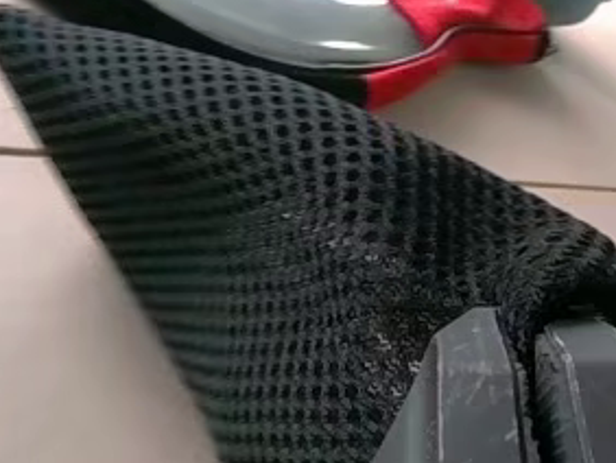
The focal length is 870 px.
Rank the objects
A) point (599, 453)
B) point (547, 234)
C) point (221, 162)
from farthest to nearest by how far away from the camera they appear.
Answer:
point (221, 162) > point (547, 234) > point (599, 453)

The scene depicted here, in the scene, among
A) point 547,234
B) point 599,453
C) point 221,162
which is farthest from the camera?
point 221,162

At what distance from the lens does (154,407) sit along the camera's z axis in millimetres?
182

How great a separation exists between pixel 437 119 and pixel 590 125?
0.438 ft

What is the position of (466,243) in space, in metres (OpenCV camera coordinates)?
(0.022, 0.002, 0.118)

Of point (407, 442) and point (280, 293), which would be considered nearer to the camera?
point (407, 442)

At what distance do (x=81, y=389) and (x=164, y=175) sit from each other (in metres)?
0.048

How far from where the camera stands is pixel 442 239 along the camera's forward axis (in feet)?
0.392

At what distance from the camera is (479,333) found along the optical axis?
0.268 feet

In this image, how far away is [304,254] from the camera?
0.449 ft

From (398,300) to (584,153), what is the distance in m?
0.319

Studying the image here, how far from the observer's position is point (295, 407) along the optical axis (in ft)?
0.469

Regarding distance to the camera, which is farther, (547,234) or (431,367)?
(547,234)

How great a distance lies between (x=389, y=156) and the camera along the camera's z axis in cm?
13.4

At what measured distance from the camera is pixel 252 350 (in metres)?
0.157

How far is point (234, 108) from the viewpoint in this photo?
0.524 feet

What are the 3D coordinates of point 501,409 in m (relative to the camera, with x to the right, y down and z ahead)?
(0.016, 0.015, 0.069)

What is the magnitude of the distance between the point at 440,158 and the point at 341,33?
0.194 meters

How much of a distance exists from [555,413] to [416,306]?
0.048m

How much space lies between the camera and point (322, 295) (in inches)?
5.24

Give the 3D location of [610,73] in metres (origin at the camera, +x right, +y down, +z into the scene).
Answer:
(0.188, -0.099, 0.525)

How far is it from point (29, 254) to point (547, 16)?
35.9cm
